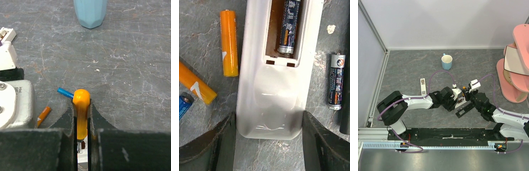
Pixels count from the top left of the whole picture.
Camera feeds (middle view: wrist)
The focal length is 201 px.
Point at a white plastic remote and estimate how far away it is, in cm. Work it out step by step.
Pixel: (269, 96)
Endpoints: (242, 48), (313, 56)
Size in pixels = sqrt((313 - 242)**2 + (56 - 48)**2) = 71 px
Actual size ~ 4.7 cm
Depth = focal length * actual size / size in pixels = 201 * 4.7 / 71 = 13.3 cm
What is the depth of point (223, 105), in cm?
15.0
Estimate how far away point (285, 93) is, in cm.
13.7
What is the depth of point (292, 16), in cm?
12.5
